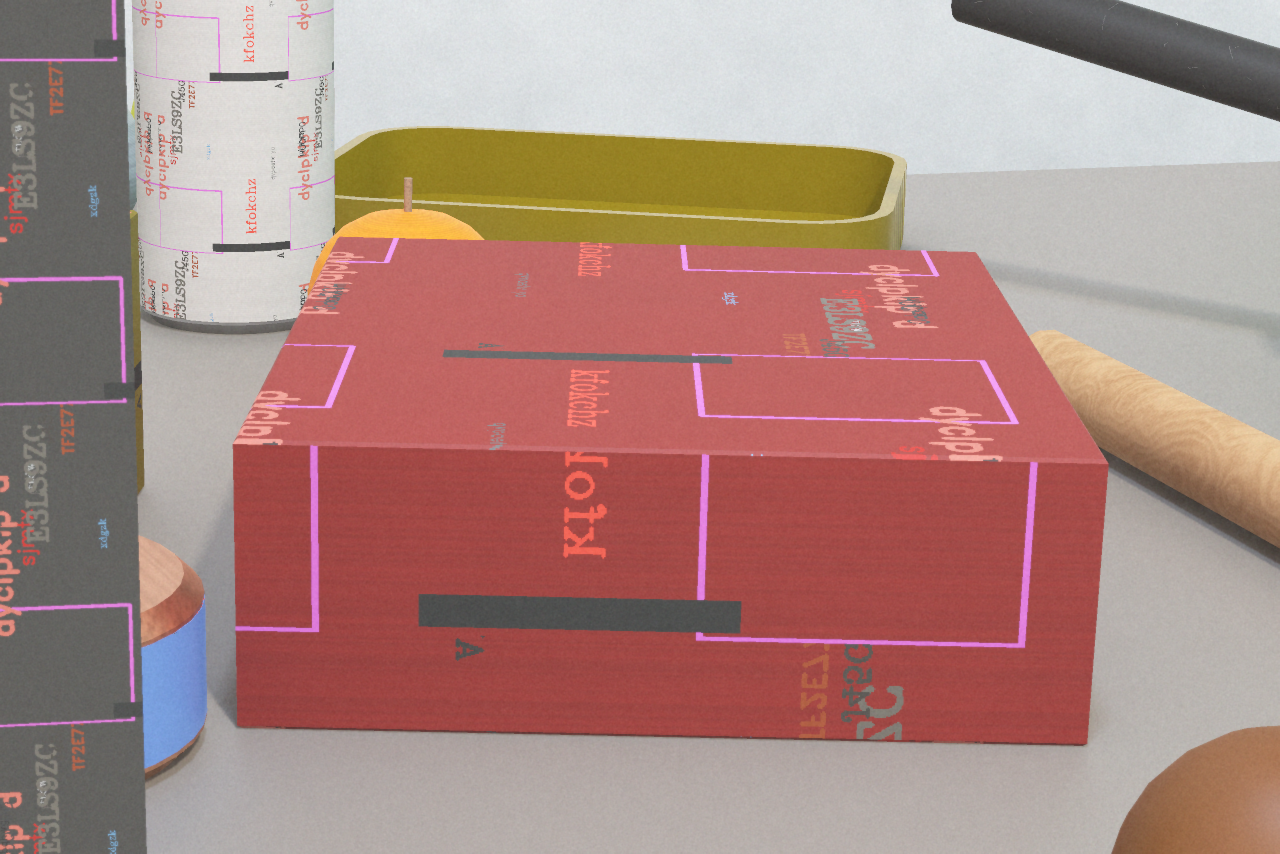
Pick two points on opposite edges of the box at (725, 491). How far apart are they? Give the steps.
True size ≈ 17.7 cm
Edges: (233, 481), (1105, 499)
Apparent size = sqrt((1105 - 233)^2 + (499 - 481)^2) = 872 px
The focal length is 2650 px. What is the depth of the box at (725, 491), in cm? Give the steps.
Distance from the camera = focal length * true size / apparent size = 2650 * 17.7 / 872 = 53.8 cm
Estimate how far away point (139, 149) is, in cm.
87.8
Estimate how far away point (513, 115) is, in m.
1.261
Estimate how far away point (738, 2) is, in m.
1.282
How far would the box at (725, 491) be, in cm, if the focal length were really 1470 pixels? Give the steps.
Distance from the camera = focal length * true size / apparent size = 1470 * 17.7 / 872 = 29.8 cm
